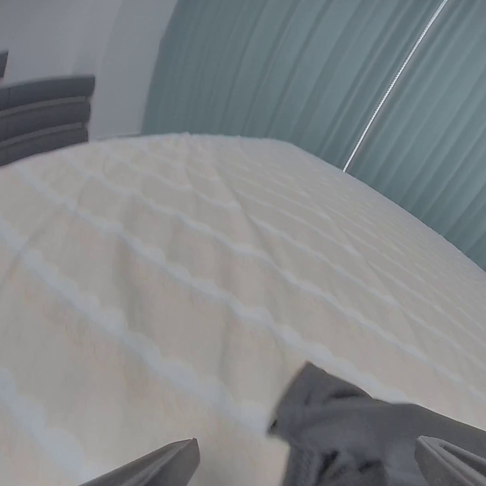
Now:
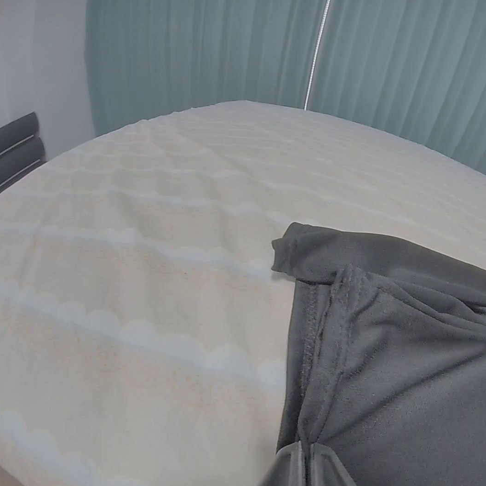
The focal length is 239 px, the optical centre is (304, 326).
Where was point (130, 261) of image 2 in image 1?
[108, 363]
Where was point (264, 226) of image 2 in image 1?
[272, 351]
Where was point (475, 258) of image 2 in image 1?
[472, 403]
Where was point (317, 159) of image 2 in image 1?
[345, 248]
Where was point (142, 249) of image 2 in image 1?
[125, 348]
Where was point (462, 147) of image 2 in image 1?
[478, 244]
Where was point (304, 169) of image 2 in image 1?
[330, 260]
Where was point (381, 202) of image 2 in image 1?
[398, 322]
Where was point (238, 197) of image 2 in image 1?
[252, 291]
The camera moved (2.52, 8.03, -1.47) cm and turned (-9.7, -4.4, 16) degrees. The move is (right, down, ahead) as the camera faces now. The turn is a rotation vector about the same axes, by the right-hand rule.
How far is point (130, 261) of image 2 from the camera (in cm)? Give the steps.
In image 1: (108, 363)
Lens distortion: too large to triangulate
Depth ≈ 14.9 cm
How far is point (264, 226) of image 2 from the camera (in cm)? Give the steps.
In image 1: (272, 351)
Lens distortion: too large to triangulate
Depth ≈ 20.4 cm
